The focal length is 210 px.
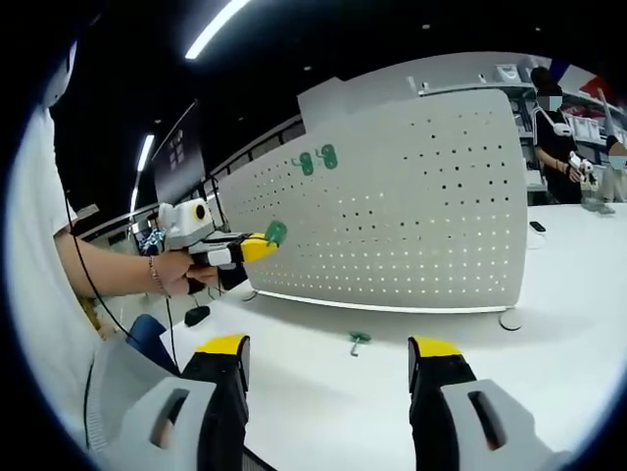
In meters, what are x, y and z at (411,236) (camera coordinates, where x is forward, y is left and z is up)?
(0.323, -0.143, 0.007)

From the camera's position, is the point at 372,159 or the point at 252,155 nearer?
the point at 372,159

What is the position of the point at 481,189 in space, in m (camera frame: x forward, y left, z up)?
(0.236, -0.230, 0.076)

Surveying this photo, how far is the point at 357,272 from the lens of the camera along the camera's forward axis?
1.330ft

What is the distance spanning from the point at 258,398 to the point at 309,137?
0.459m

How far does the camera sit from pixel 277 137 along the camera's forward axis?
12.204 ft

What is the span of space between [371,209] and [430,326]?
23.4 cm

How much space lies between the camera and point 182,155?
67.1 centimetres

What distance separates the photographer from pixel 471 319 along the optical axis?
284 mm

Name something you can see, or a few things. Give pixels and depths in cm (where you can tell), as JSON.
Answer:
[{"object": "person", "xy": [560, 128]}, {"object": "white pegboard", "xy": [402, 216], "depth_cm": 32.0}]

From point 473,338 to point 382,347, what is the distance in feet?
0.517

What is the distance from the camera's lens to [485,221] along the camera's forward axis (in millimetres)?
246

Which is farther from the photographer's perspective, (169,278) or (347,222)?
(347,222)

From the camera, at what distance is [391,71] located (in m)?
1.995

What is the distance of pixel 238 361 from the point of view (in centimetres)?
7.8

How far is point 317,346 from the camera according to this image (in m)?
0.347

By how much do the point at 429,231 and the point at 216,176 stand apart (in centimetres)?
582.6

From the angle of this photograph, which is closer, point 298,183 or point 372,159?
point 372,159
